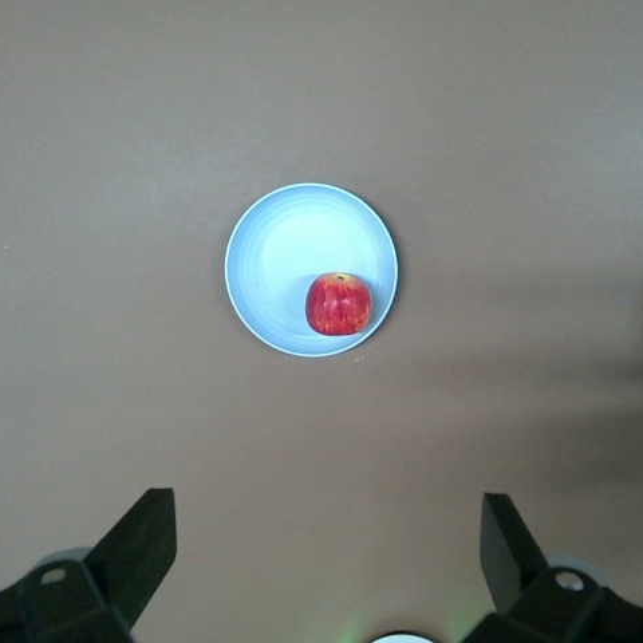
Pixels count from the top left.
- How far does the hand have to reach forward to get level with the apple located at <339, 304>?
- 40.0 centimetres forward.
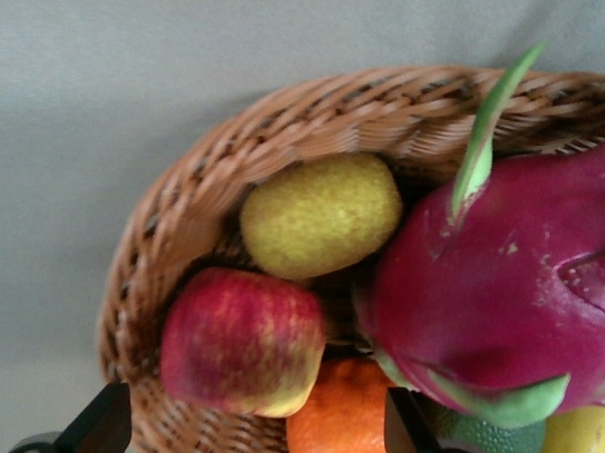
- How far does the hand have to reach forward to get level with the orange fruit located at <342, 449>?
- 2.8 centimetres forward.
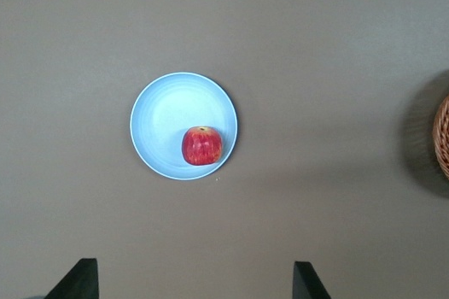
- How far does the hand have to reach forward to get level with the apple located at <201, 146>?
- 41.3 centimetres forward.
